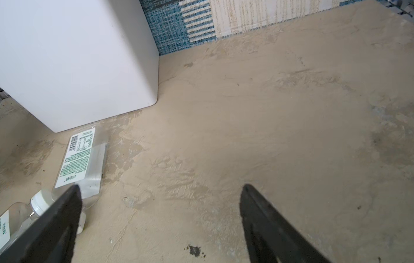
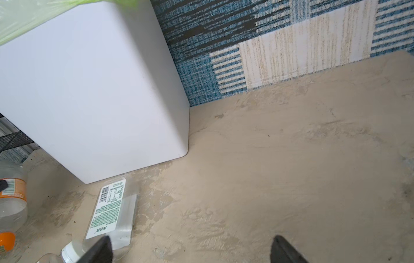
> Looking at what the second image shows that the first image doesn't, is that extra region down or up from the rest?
Up
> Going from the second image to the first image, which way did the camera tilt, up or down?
Down
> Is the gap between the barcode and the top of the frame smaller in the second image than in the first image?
No
